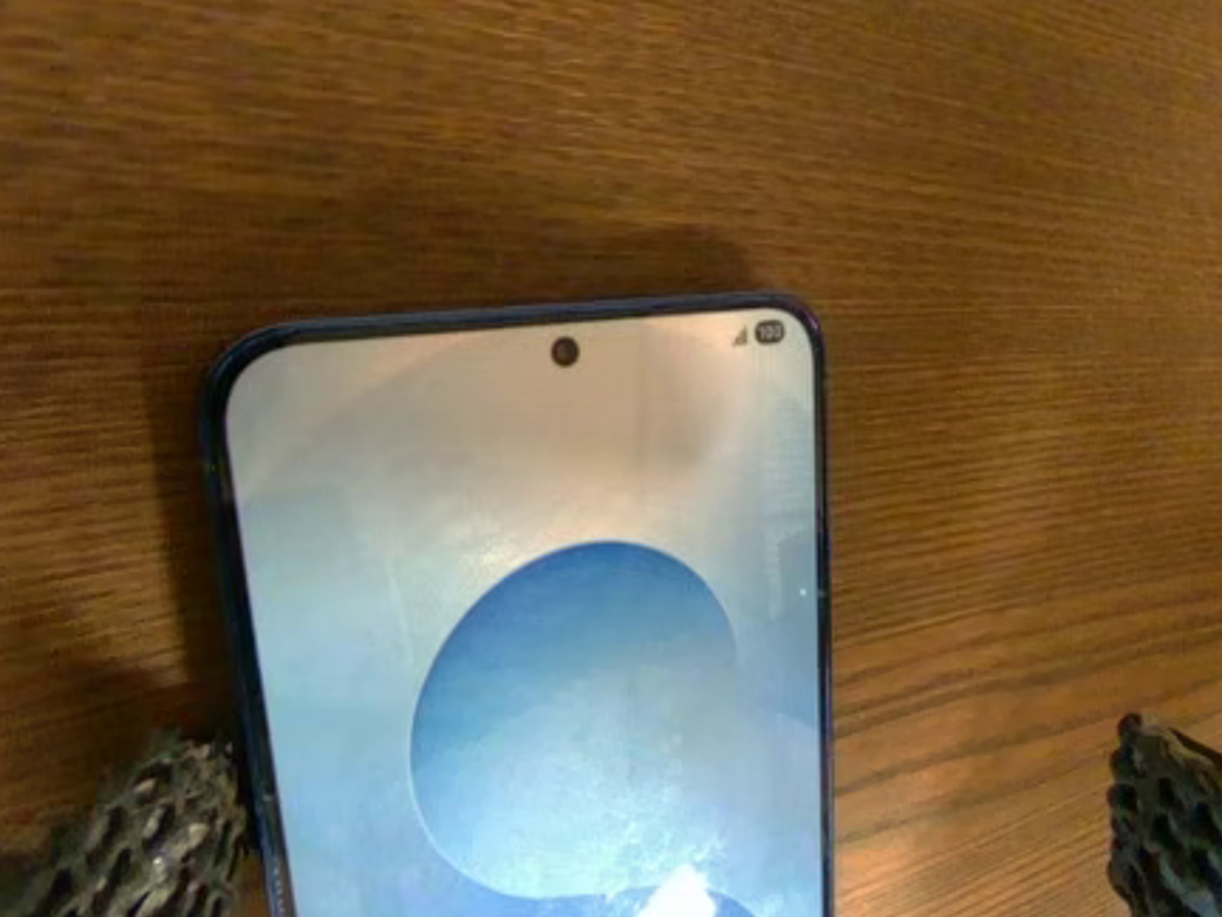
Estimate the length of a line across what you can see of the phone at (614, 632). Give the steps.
Actual size ≈ 7.2 cm
Edges: (236, 643), (827, 626)
Size in the image = √((827 − 236)² + (643 − 626)²) = 591 px
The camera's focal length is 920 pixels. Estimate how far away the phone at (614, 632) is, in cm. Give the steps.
Distance from the camera = focal length × actual size / size in the image = 920 × 7.2 / 591 = 11.2 cm
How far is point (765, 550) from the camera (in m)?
0.119
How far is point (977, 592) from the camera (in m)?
0.162
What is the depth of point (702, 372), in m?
0.111
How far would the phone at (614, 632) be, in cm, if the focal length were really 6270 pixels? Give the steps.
Distance from the camera = focal length × actual size / size in the image = 6270 × 7.2 / 591 = 76.4 cm
